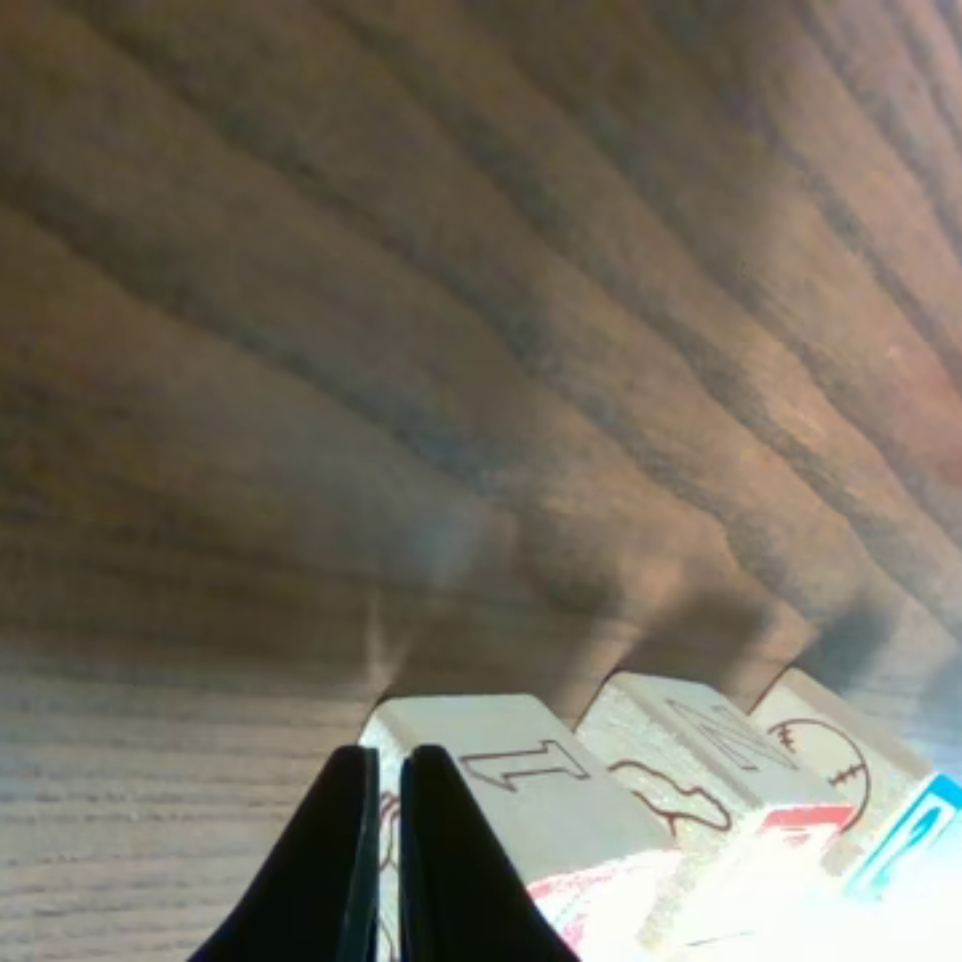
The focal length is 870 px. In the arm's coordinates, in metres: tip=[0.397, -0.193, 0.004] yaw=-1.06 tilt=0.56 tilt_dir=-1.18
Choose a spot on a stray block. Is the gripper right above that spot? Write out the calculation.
Stray block: pixel (725, 786)
Going straight down, the gripper lands at: (316, 712)
Error right in the picture ≈ 0.047 m
Error up in the picture ≈ -0.015 m
Picture right, in the arm's axes = (cos(yaw), sin(yaw)) = (cos(-1.06), sin(-1.06)) = (0.489, -0.872)
Picture up, in the arm's axes = (-sin(yaw), cos(yaw)) = (0.872, 0.489)
Move = error right × picture right + error up × picture up = 0.047 × (0.489, -0.872) + (-0.015) × (0.872, 0.489) = (0.010, -0.048) m
New position = tip + move = (0.397, -0.193) + (0.010, -0.048) = (0.407, -0.241) m
Length of the move = √(0.010² + (-0.048)²) = 0.049 m
Lined up (within 0.02 m)? 0.049 ≥ 0.02, so no
